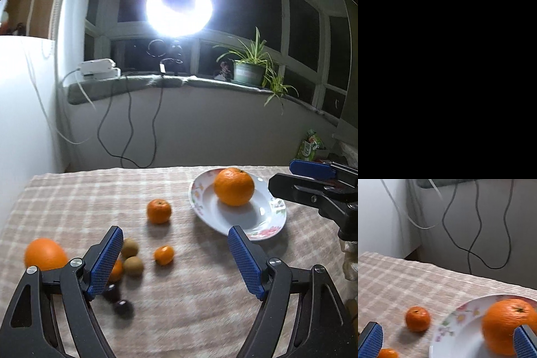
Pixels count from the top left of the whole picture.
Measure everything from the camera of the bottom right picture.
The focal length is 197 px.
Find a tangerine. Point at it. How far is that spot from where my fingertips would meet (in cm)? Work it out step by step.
Where the fingertips would meet: at (448, 327), depth ≈ 12.9 cm
Tangerine: at (417, 318), depth ≈ 27.9 cm
Forward = object depth - fingertip depth = 27.9 - 12.9 = 15.0 cm
Right of the fingertips ≈ -4.3 cm
Down from the fingertips ≈ 3.0 cm
Straight-line distance = sqrt(forward^2 + right^2 + down^2) = sqrt(15.0^2 + (-4.3)^2 + 3.0^2) = 15.9 cm
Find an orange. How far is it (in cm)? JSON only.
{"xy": [504, 323], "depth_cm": 20.9}
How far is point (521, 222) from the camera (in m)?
0.545
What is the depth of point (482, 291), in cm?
34.8
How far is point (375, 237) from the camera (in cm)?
61.5
